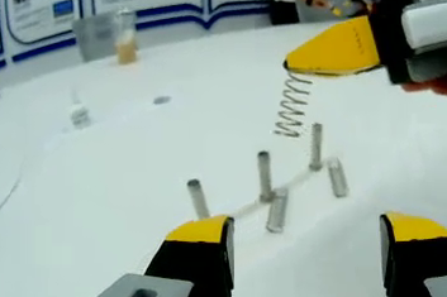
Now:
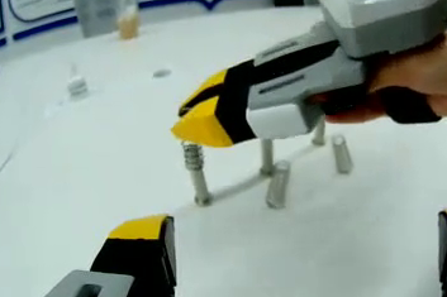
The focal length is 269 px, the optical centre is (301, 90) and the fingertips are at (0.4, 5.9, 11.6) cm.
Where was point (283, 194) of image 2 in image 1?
[282, 219]
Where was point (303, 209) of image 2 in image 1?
[301, 232]
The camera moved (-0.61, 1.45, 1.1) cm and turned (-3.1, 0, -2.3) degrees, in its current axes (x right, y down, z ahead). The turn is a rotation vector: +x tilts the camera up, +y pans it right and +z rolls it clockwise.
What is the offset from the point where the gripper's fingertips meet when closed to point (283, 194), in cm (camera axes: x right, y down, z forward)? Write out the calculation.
In image 1: (282, 219)
Lens distortion: too large to triangulate
Depth ≈ 22.9 cm
Right of the camera ≈ -1.6 cm
Down from the camera ≈ 9.3 cm
Offset = (right, down, depth) - fingertips = (-1.6, 9.3, 22.9) - (0.4, 5.9, 11.6) = (-2.0, 3.4, 11.3) cm
Between the fingers? no
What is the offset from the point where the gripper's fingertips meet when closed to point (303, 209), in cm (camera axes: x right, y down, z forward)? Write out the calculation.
In image 1: (301, 232)
Lens distortion: too large to triangulate
Depth ≈ 21.7 cm
Right of the camera ≈ 0.2 cm
Down from the camera ≈ 10.3 cm
Offset = (right, down, depth) - fingertips = (0.2, 10.3, 21.7) - (0.4, 5.9, 11.6) = (-0.2, 4.4, 10.1) cm
Between the fingers? no
